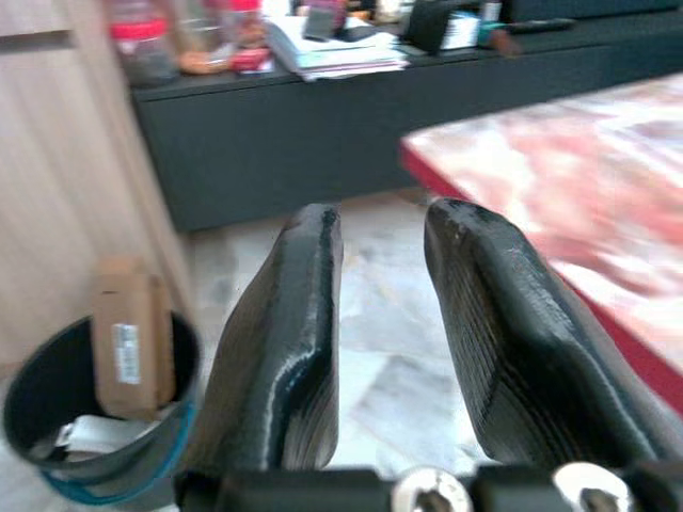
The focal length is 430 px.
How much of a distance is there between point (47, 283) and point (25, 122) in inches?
12.82

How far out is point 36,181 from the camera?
0.705m

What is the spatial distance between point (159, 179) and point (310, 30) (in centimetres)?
44.7

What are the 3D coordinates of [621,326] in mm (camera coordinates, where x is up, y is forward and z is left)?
(-33, 182, -119)

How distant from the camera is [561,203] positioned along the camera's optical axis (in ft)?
0.823

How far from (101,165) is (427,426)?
30.92 inches

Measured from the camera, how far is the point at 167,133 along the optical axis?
34.81 inches

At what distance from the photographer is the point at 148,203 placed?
795 mm

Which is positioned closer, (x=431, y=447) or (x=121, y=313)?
(x=121, y=313)

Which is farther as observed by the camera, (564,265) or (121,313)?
(121,313)

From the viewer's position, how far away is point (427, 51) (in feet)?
3.240

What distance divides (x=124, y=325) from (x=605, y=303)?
2.323ft

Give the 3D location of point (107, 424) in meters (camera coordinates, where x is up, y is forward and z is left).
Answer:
(-0.311, 0.772, 0.412)

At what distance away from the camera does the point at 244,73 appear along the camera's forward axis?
903 millimetres

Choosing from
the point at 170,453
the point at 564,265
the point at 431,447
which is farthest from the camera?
the point at 431,447

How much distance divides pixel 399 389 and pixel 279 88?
695 mm

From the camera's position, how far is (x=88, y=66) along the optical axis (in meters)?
0.624

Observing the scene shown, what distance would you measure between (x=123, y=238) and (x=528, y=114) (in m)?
0.739

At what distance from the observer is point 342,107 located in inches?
37.77

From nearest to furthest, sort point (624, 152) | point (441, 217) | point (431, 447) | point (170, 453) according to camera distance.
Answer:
point (441, 217) → point (624, 152) → point (170, 453) → point (431, 447)

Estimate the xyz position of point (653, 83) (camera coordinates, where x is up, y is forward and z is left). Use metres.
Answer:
(0.149, 0.391, -0.285)

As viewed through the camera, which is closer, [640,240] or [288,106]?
[640,240]

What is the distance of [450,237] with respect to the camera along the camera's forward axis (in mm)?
77
